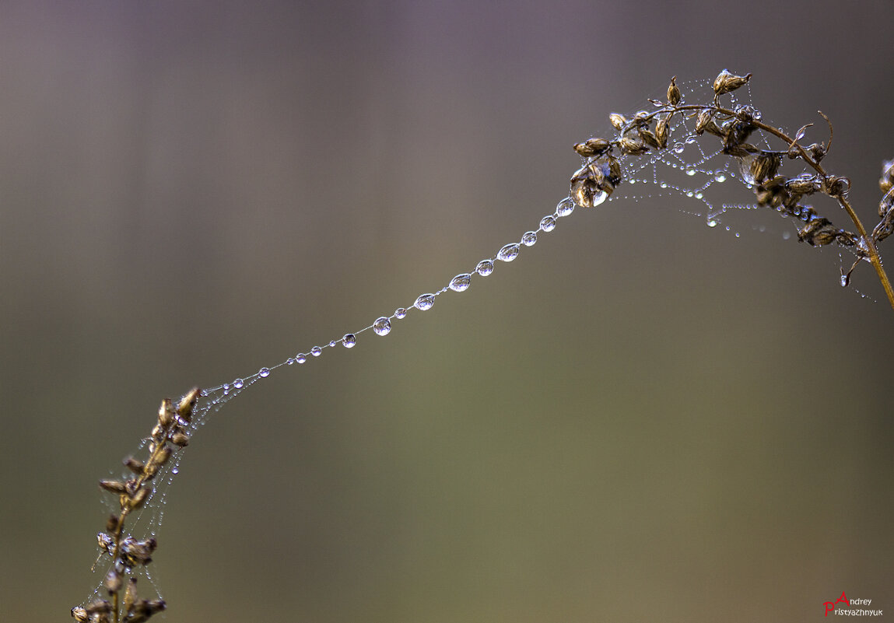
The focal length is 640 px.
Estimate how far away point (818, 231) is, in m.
0.07
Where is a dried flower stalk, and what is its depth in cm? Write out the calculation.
Position in the image: (129, 503)
Edges: (106, 621), (191, 389)
Size in pixels = sqrt((191 - 106)^2 + (621 - 389)^2) = 247 px
Actual size ≈ 2.3 cm
Depth = focal length * actual size / size in pixels = 640 * 2.3 / 247 = 6.0 cm
